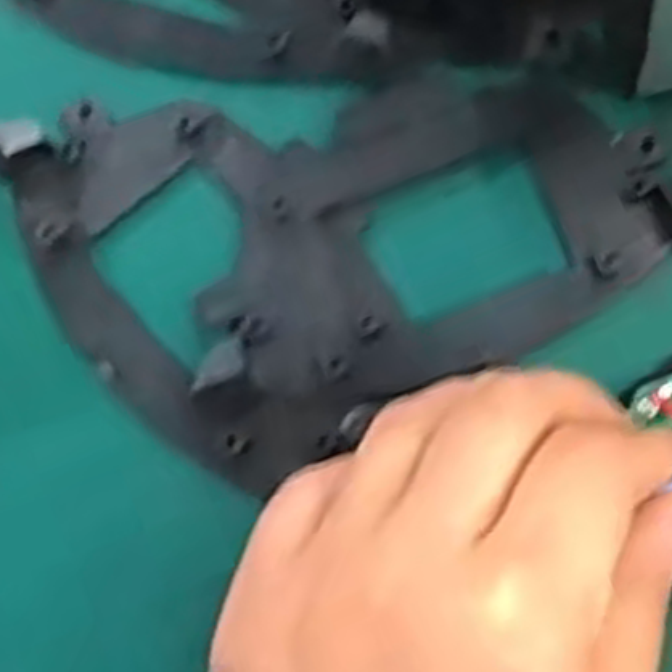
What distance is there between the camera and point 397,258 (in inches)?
11.70

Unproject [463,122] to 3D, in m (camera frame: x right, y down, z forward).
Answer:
(0.031, -0.052, 0.300)

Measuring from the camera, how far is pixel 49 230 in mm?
309

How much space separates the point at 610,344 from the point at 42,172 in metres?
0.144

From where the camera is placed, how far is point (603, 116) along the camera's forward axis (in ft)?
0.965

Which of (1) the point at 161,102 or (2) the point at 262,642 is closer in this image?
(2) the point at 262,642

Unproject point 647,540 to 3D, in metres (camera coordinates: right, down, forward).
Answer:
(0.062, 0.041, 0.246)

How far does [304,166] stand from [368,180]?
0.053 ft

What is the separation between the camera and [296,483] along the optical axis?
0.849 feet

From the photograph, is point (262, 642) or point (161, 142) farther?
point (161, 142)

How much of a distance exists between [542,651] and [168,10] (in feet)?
0.640

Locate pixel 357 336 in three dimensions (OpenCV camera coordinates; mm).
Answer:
(5, 0, 294)

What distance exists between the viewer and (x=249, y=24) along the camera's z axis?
31.8 cm

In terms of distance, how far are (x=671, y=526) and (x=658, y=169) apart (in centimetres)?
9.0

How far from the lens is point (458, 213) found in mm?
298

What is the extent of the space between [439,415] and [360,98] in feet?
0.323

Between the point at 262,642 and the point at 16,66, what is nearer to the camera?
the point at 262,642

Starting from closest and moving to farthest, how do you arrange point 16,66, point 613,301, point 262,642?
point 262,642 < point 613,301 < point 16,66

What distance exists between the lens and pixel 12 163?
0.312 meters

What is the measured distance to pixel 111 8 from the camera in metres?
0.326

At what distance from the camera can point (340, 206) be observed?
300 mm

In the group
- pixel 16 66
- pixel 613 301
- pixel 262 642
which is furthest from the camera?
pixel 16 66

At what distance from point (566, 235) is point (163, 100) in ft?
0.351
